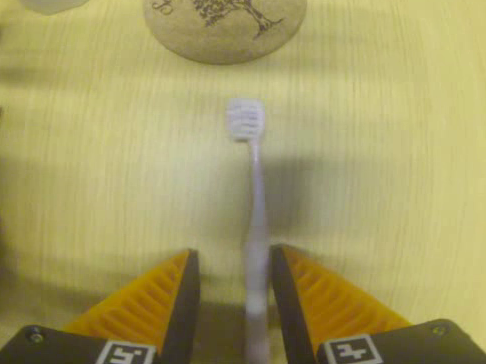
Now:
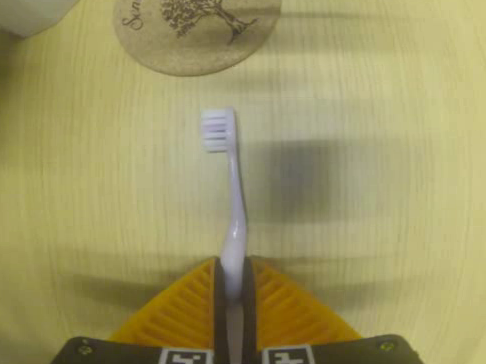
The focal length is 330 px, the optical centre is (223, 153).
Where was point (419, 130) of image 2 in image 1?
[423, 139]
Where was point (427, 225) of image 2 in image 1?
[423, 230]
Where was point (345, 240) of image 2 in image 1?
[346, 244]
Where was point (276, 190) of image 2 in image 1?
[284, 183]
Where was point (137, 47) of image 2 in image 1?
[164, 31]
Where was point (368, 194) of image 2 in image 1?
[371, 195]
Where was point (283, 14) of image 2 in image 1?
[307, 17]
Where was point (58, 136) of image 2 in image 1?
[70, 111]
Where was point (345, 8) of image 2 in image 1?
[365, 20]
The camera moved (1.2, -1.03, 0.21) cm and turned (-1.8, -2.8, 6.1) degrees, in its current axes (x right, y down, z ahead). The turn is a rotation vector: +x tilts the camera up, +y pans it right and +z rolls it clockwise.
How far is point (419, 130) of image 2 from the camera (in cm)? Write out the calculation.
Same point in image 1: (423, 139)
Lens distortion: too large to triangulate
Estimated depth ~ 12.8 cm
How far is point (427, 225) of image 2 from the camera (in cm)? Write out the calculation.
Same point in image 1: (423, 230)
Lens distortion: too large to triangulate
Estimated depth ~ 12.5 cm
